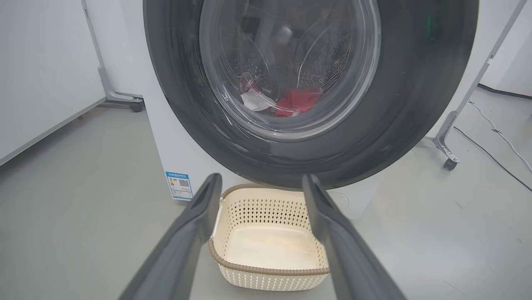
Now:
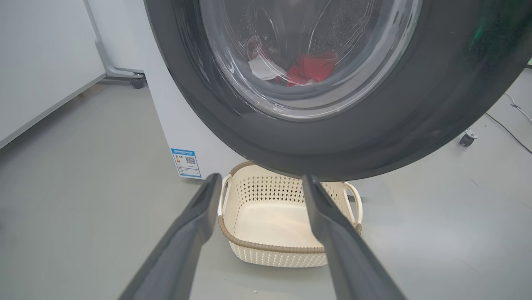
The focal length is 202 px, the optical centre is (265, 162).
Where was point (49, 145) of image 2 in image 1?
[44, 165]
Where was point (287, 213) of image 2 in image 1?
[277, 236]
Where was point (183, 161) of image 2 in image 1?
[176, 184]
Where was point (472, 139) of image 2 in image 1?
[455, 163]
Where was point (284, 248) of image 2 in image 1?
[272, 270]
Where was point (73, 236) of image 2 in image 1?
[62, 257]
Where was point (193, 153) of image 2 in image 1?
[186, 176]
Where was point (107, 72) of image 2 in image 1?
[107, 96]
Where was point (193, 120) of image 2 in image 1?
[189, 145]
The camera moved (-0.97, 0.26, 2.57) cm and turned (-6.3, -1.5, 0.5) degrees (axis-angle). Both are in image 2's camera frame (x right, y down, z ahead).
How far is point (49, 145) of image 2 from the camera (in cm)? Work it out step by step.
Same point in image 1: (44, 165)
Lens distortion: too large to triangulate
Estimated depth ≈ 70.0 cm
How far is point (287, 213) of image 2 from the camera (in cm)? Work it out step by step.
Same point in image 1: (277, 236)
Lens distortion: small
Corrected for the turn = (277, 236) rotated by (6.3, 1.5, -0.5) degrees = (282, 212)
Disparity in x = 282 - 287 = -5 px, too small to triangulate
Estimated depth ≈ 55.9 cm
